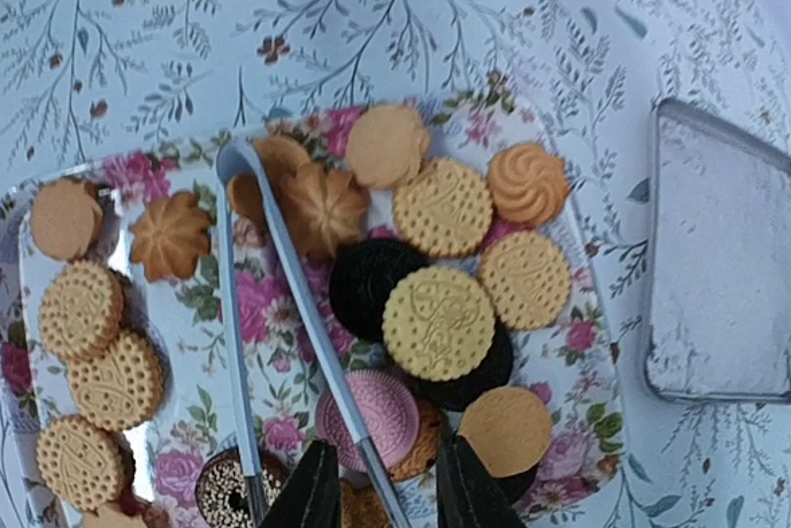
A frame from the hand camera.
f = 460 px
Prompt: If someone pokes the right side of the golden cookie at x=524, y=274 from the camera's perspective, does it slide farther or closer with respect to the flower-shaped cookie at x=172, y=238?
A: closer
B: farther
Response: A

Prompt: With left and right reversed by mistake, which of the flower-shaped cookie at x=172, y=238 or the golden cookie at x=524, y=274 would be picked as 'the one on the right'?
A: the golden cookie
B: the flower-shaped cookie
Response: B

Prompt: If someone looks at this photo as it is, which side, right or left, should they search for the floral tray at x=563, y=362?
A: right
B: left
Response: A

